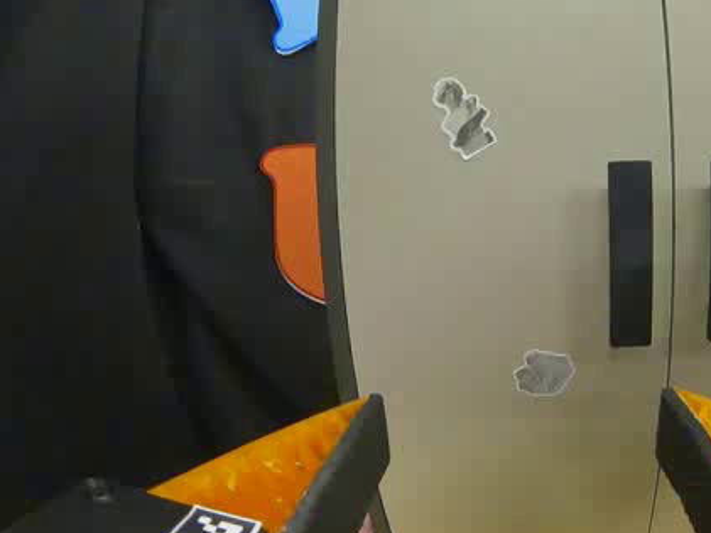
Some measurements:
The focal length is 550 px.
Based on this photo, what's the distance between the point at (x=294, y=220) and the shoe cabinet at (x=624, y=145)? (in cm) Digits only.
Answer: 65.3
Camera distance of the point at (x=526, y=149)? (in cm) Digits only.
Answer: 34.8
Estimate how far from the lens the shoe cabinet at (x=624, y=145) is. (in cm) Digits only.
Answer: 32.4
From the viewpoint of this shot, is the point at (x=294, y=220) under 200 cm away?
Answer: Yes
